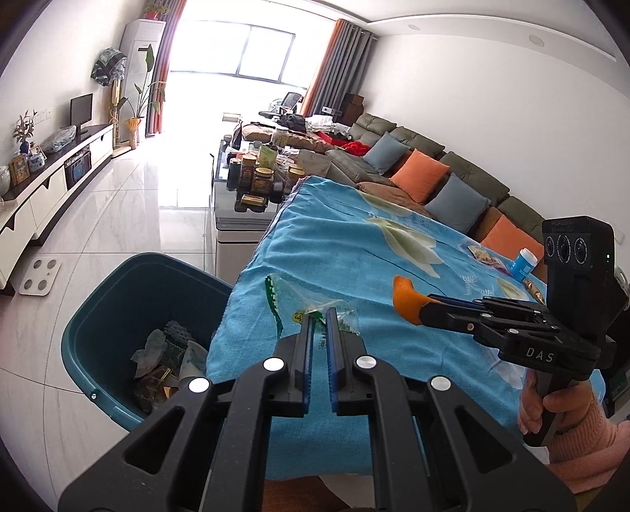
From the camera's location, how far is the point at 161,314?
0.981ft

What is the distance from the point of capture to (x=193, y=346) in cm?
31.7

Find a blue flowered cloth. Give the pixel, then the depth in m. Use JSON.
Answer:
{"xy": [354, 244], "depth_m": 0.332}

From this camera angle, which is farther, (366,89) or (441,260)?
(366,89)

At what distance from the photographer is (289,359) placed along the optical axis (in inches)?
3.39

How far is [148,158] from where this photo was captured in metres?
2.08

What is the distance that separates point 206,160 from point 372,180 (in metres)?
1.82

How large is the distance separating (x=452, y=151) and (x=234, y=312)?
2.36 meters

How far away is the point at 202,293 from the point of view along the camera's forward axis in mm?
277

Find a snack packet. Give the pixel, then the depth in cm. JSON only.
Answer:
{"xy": [484, 254], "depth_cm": 47.8}

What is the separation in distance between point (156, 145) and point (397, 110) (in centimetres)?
318.2

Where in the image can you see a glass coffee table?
(236, 215)

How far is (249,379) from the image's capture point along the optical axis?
71 millimetres

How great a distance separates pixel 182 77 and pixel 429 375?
522.9cm

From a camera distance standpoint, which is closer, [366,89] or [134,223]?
[134,223]

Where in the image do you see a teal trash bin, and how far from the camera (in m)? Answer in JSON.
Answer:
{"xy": [118, 299], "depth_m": 0.224}

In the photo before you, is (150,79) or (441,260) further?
(150,79)

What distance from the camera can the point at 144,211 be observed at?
1.40 m

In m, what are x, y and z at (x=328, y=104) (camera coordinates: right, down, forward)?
(0.168, -2.377, 3.357)

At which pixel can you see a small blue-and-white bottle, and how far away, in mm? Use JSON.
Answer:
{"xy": [523, 265], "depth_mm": 452}

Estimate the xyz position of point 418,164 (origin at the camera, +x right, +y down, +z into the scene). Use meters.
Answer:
(0.870, -0.769, 1.877)

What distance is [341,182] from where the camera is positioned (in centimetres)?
211.0
